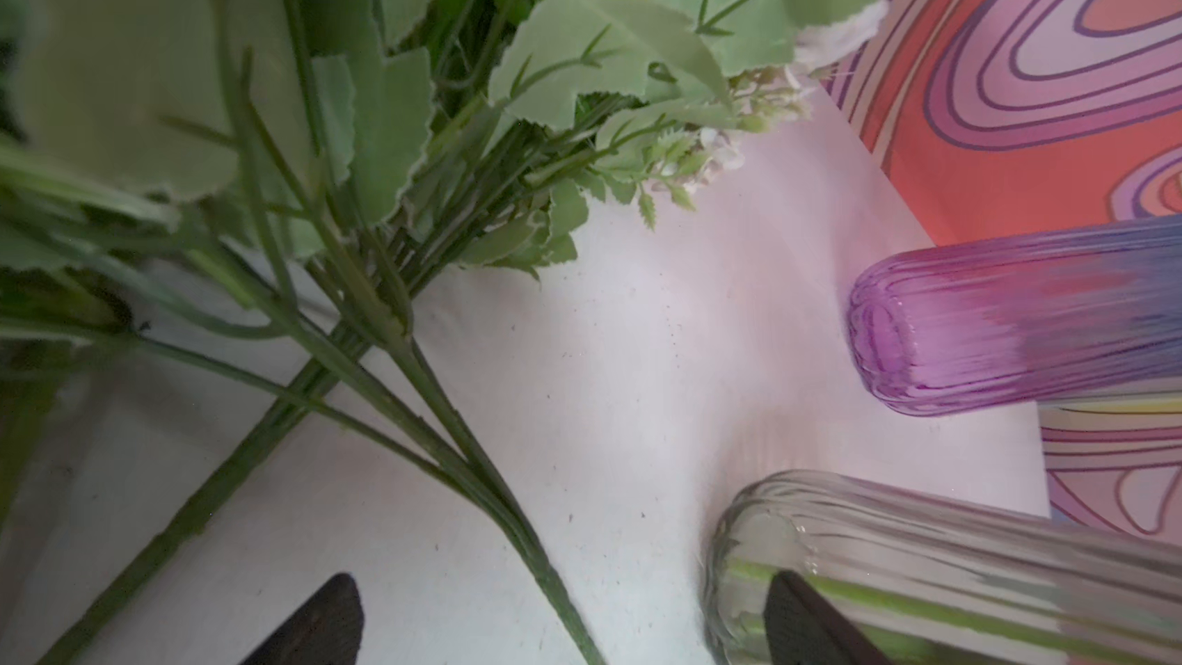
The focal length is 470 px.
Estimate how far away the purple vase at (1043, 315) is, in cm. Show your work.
True size ≈ 8.6 cm
Endpoints: (1032, 235), (1055, 396)
Size in pixels = sqrt((1055 - 1032)^2 + (396 - 235)^2) = 163 px
Depth = focal length * true size / size in pixels = 470 * 8.6 / 163 = 24.8 cm
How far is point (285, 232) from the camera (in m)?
0.08
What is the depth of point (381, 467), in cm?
13.7
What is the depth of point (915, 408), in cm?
31.5
